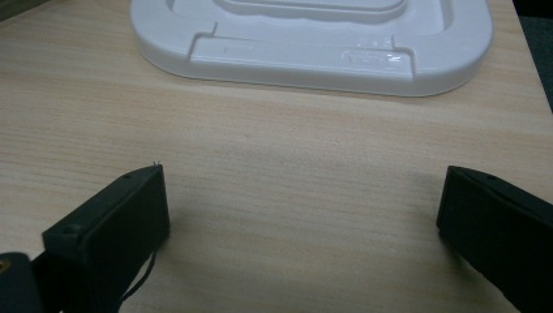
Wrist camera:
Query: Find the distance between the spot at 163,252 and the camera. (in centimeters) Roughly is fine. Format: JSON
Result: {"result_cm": 9}
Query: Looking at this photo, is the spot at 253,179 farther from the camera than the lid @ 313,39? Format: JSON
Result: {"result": false}
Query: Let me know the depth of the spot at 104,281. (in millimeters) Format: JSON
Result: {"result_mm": 56}
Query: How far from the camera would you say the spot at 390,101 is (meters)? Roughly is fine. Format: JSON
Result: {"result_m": 0.12}
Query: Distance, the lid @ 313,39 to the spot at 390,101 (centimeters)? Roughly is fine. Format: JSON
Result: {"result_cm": 4}
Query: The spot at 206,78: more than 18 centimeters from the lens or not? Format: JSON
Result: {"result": false}
